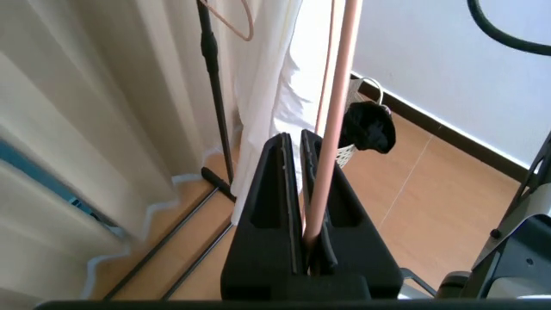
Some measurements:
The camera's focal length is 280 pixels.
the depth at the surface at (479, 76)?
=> The surface at (479, 76) is at a depth of 106.0 centimetres.
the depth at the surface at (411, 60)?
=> The surface at (411, 60) is at a depth of 120.2 centimetres.
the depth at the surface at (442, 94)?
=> The surface at (442, 94) is at a depth of 121.1 centimetres.
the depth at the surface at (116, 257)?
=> The surface at (116, 257) is at a depth of 109.1 centimetres.
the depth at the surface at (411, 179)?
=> The surface at (411, 179) is at a depth of 126.6 centimetres.
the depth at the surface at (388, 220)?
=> The surface at (388, 220) is at a depth of 116.5 centimetres.
